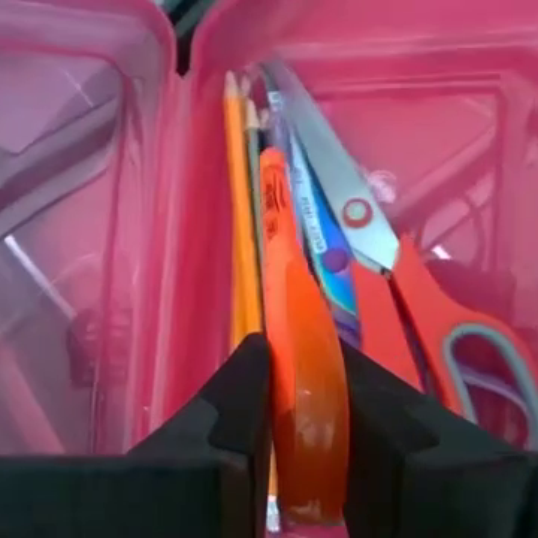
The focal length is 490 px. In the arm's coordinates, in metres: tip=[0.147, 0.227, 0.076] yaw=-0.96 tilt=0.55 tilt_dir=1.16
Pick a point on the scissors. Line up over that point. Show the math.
Scissors: at (426, 305)
Where the gripper would land: (296, 357)
Error right in the image: about 0.031 m
Error up in the image: about 0.014 m
Image right, in the arm's axes = (cos(yaw), sin(yaw)) = (cos(-0.96), sin(-0.96)) = (0.574, -0.819)
Image up, in the arm's axes = (-sin(yaw), cos(yaw)) = (0.819, 0.574)
Move = error right * image right + error up * image up = 0.031 * (0.574, -0.819) + 0.014 * (0.819, 0.574) = (0.029, -0.017) m
Goal = tip + move = (0.147, 0.227) + (0.029, -0.017) = (0.176, 0.210) m
Length of the move = sqrt(0.029^2 + (-0.017)^2) = 0.034 m
Lined up before the move (within 0.02 m)? 0.034 >= 0.02, so no
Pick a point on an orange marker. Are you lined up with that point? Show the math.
Orange marker: at (304, 359)
Where the gripper would land: (296, 357)
Error right in the image: about 0.007 m
Error up in the image: about 0.001 m
Image right, in the arm's axes = (cos(yaw), sin(yaw)) = (cos(-0.96), sin(-0.96)) = (0.574, -0.819)
Image up, in the arm's axes = (-sin(yaw), cos(yaw)) = (0.819, 0.574)
Move = error right * image right + error up * image up = 0.007 * (0.574, -0.819) + 0.001 * (0.819, 0.574) = (0.005, -0.005) m
Goal = tip + move = (0.147, 0.227) + (0.005, -0.005) = (0.152, 0.222) m
Length of the move = sqrt(0.005^2 + (-0.005)^2) = 0.007 m
Lined up (within 0.02 m)? 0.007 < 0.02, so yes
